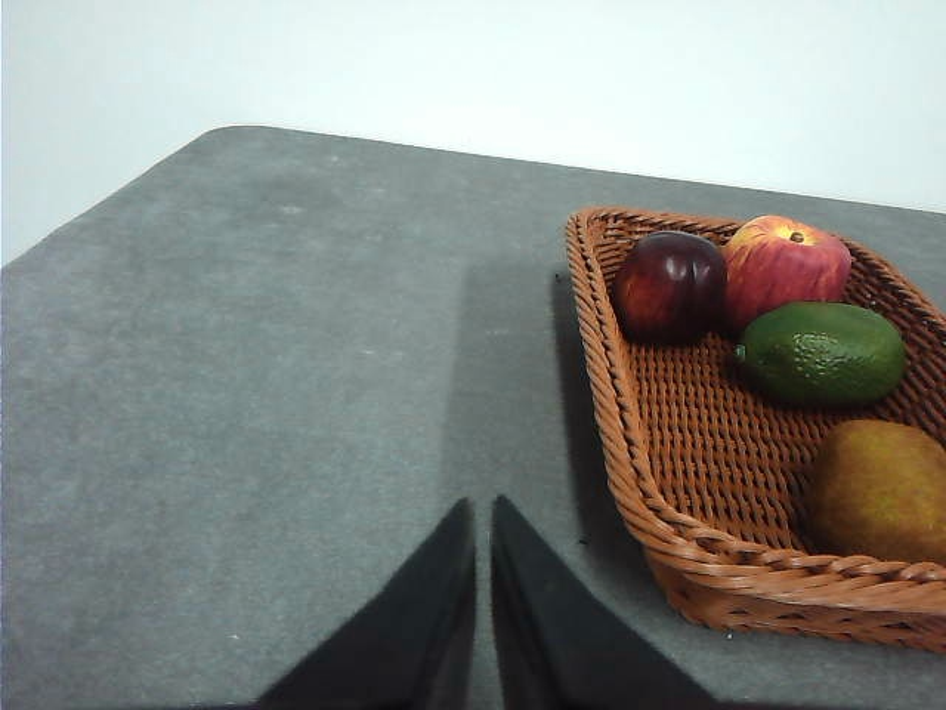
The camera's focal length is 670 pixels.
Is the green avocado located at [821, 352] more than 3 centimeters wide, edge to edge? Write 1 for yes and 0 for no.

1

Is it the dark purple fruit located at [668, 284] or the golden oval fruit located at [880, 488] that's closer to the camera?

golden oval fruit

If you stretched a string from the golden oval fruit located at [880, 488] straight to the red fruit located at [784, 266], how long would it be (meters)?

0.157

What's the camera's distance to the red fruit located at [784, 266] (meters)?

0.363

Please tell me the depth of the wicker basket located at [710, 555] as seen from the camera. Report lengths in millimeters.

195

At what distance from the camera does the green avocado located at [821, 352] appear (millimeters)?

325

